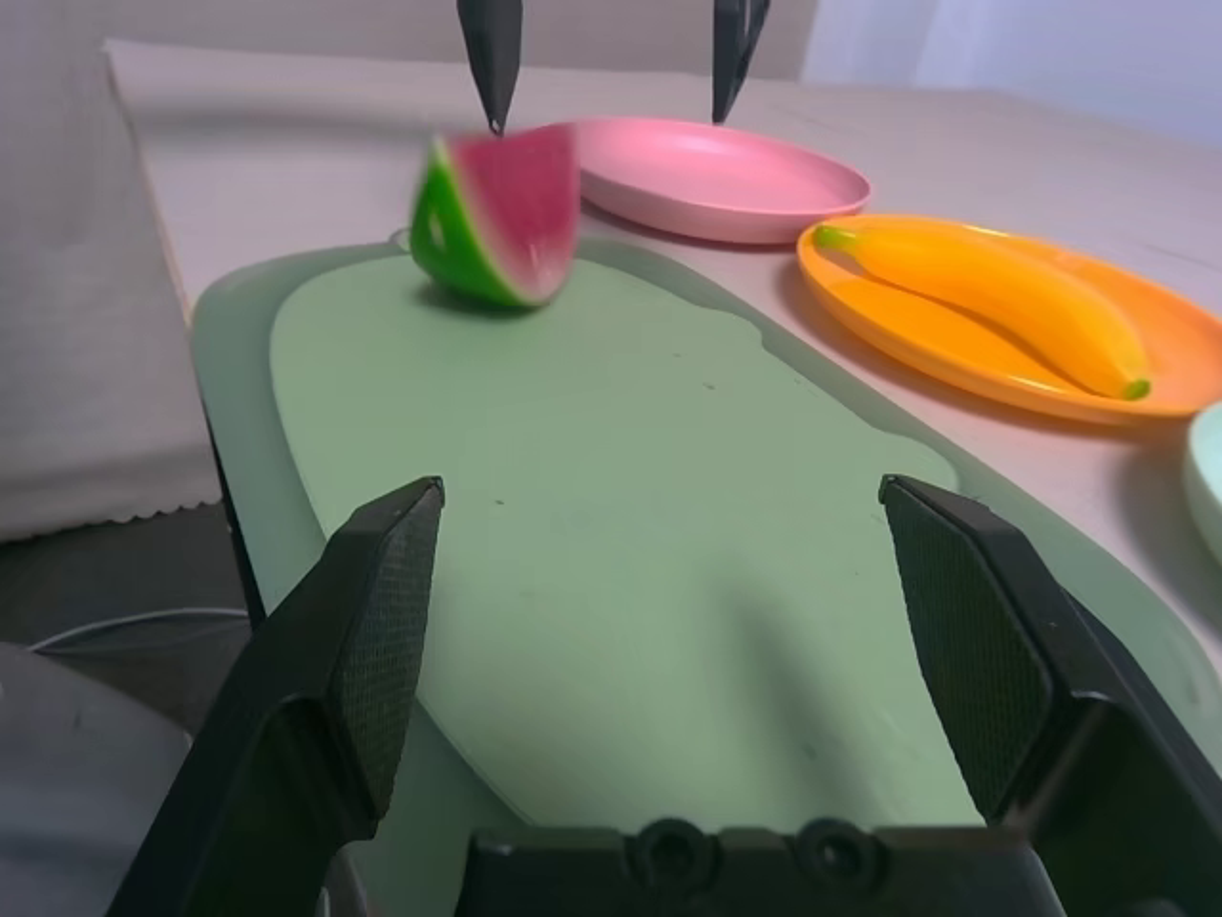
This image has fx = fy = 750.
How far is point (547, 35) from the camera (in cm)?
92.4
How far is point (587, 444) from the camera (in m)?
0.22
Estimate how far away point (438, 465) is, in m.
0.21
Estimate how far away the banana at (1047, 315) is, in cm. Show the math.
Actual span ≈ 12.4 cm
Edge pixels: (885, 230), (1148, 369)
Span in the image = √((1148 − 885)² + (369 − 230)²) = 297 px
Depth = focal length × actual span / span in the image = 750 × 12.4 / 297 = 31.3 cm
